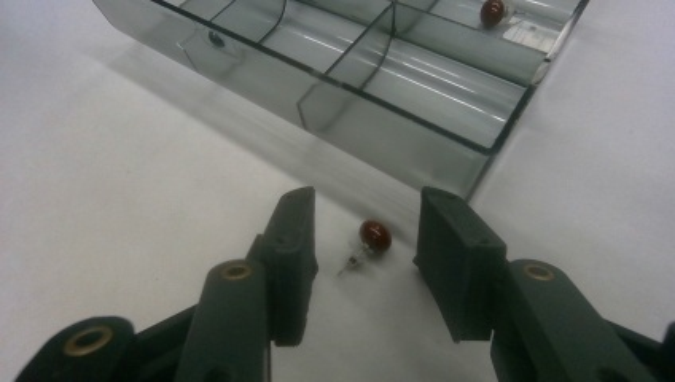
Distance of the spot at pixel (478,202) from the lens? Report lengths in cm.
about 12.1 centimeters
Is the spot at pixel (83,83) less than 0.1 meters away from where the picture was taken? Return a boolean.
false
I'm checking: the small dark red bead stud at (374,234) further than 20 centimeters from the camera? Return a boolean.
false
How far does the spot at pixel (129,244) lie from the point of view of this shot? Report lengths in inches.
about 5.0 inches
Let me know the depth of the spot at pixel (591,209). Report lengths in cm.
about 11.6 centimeters
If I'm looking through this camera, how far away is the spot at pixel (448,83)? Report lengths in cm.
about 14.1 centimeters
